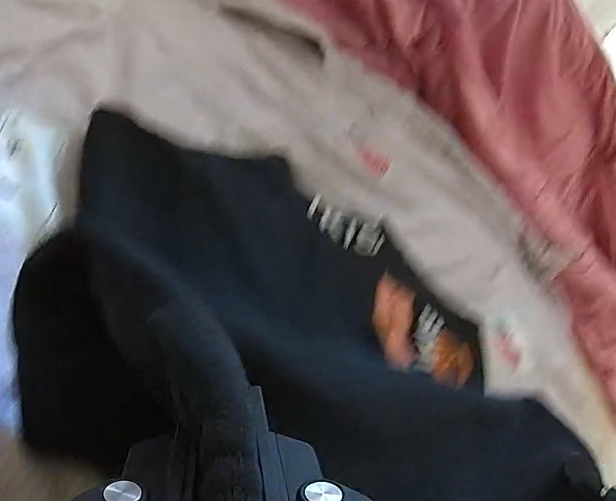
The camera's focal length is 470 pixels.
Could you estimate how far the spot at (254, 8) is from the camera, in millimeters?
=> 483
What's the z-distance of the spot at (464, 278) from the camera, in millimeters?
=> 549
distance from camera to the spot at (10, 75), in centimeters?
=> 23.4
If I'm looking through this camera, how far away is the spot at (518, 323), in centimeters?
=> 61.0
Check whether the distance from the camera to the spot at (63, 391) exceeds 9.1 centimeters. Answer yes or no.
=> Yes.
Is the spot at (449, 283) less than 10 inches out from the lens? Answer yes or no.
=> No.
